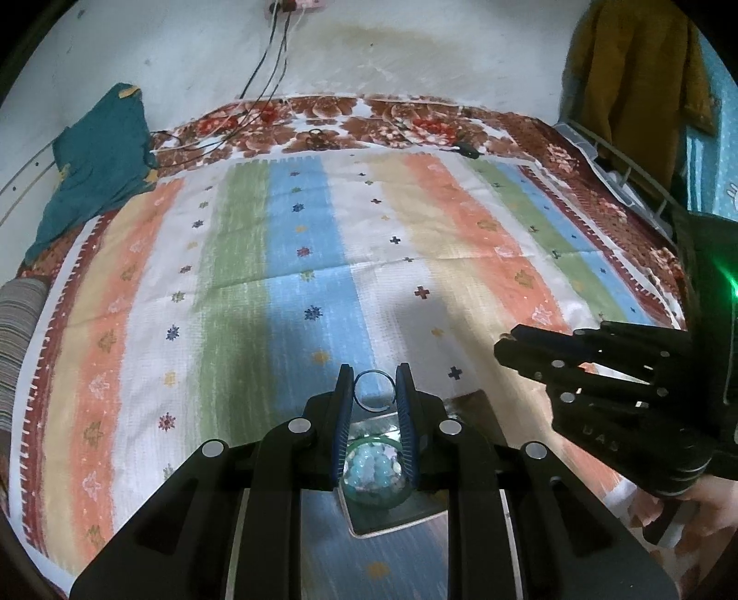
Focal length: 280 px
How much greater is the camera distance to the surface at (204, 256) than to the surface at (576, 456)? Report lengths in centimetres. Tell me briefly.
The surface at (204, 256) sits 14.0 centimetres further back.
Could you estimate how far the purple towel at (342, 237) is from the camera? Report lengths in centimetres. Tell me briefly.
The camera can't see the purple towel from here.
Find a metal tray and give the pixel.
(396, 519)
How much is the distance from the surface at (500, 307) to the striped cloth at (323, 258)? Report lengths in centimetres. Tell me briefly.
That's roughly 26.3 centimetres.
